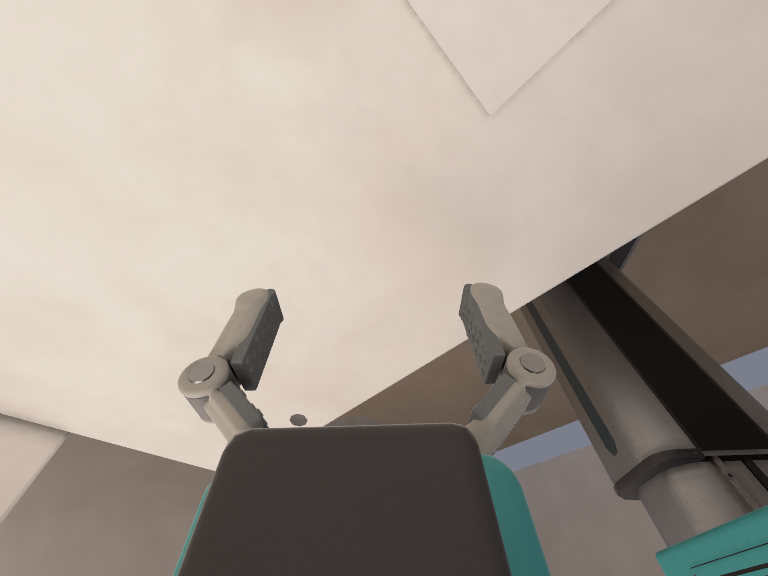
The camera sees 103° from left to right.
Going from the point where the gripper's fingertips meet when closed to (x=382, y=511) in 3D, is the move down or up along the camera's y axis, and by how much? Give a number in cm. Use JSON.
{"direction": "down", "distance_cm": 1.8}

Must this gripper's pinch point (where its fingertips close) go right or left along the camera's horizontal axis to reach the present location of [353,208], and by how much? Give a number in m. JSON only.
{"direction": "left", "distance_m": 0.037}

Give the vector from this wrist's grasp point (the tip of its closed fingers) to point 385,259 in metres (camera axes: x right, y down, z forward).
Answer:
(0.008, -0.049, 0.364)

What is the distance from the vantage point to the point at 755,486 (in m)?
0.488

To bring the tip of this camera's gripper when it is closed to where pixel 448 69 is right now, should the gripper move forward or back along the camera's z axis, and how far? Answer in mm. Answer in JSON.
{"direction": "forward", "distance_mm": 211}

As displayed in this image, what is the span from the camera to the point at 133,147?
0.373 m

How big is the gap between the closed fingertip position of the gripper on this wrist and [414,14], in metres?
0.330

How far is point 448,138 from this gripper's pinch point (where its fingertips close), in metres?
0.326

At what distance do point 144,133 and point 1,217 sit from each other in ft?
0.878

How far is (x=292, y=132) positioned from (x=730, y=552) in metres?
0.696

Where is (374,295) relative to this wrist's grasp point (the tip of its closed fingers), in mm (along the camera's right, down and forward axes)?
(-11, 8, 411)

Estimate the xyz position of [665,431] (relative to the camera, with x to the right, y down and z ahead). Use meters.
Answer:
(0.502, 0.256, 0.548)

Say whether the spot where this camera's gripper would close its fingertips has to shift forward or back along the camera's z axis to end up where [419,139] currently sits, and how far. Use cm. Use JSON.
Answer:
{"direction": "forward", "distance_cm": 25.4}

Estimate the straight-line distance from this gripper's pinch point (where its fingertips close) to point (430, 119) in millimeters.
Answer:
320

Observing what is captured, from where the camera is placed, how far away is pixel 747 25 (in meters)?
0.313

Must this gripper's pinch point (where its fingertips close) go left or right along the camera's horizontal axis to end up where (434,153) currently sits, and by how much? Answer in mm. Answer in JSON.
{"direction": "right", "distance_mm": 68}

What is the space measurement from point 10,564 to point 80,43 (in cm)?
247.7

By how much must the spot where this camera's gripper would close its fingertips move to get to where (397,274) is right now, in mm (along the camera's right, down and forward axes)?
(27, -27, 383)

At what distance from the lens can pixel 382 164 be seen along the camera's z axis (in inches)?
15.43

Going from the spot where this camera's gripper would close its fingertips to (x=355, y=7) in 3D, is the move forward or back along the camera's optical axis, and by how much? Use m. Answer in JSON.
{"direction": "forward", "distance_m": 0.178}
